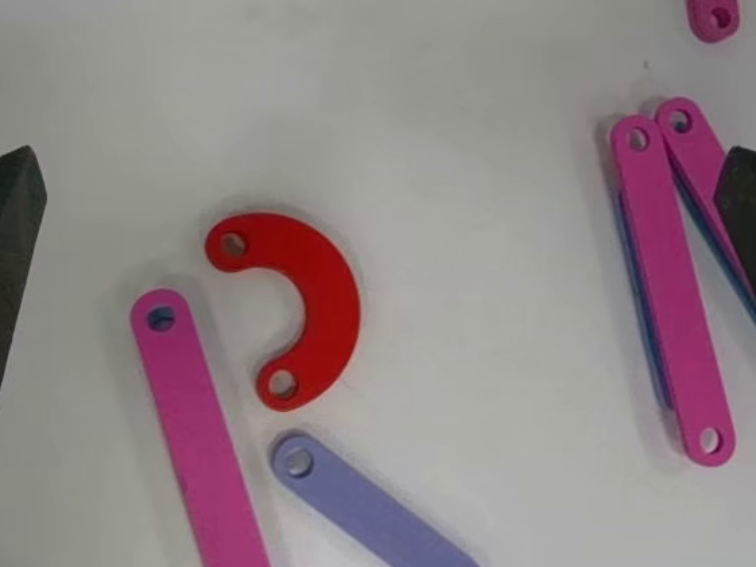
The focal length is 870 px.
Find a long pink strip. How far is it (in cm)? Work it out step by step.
Location: (683, 352)
Edges: (627, 118), (711, 465)
Size in the image = sqrt((711 - 627)^2 + (465 - 118)^2) = 357 px
True size ≈ 12.9 cm
Distance = focal length * true size / size in the image = 870 * 12.9 / 357 = 31.4 cm
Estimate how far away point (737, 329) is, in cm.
33.0
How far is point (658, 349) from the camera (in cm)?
31.6
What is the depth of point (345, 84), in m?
0.319
